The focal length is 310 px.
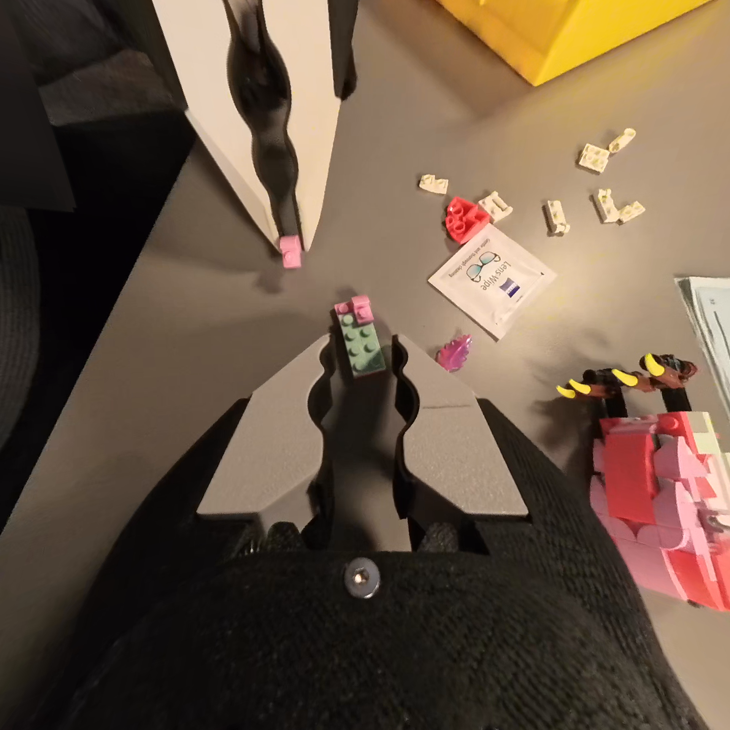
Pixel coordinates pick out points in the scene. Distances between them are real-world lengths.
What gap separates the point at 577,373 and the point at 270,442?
0.516 feet

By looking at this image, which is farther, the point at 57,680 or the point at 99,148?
the point at 99,148

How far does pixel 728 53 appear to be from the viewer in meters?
0.25

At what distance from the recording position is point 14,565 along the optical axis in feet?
0.39

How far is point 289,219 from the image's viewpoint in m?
0.17

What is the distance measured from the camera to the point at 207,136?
0.13 meters

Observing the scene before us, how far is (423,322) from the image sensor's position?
16.3 cm

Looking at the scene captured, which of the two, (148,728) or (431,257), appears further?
(431,257)

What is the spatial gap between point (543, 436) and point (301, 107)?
0.18 m

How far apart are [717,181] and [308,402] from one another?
30.9cm

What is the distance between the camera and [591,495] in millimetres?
134

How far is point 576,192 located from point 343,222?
5.95 inches

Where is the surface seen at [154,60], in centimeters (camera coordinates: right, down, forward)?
(-8.0, -11.6, 11.7)

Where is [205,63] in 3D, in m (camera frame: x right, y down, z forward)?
(-0.062, -0.117, 0.119)

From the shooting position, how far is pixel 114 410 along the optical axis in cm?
14.0

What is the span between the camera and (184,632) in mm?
44

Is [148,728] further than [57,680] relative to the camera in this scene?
No
